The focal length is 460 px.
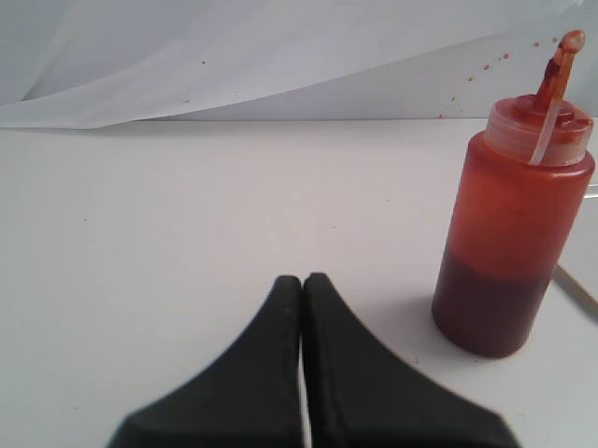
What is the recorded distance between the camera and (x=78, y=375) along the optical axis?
31.5 cm

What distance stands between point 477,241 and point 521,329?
7.8cm

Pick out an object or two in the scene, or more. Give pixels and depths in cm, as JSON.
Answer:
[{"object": "table", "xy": [141, 234], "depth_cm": 45.2}, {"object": "bottle", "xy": [513, 225], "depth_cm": 27.0}]

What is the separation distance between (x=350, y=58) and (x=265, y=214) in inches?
10.61

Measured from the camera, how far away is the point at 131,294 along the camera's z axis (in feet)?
1.25

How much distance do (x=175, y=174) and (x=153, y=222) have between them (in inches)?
4.09

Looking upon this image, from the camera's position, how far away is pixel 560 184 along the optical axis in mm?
250

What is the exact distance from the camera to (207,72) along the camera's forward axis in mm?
630

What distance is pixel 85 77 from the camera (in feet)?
2.08

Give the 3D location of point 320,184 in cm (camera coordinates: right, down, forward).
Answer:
(2.8, -2.2, 54.0)

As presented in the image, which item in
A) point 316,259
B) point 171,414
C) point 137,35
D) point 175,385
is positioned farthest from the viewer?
point 137,35

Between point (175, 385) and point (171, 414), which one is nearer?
point (171, 414)

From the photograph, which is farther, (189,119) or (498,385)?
(189,119)

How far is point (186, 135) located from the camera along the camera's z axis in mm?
652

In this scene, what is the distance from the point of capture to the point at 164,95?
64.9cm

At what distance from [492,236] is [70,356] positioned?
297 mm

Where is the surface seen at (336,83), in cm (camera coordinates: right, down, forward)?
(5.6, -17.1, 65.7)

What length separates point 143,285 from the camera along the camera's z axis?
391 mm
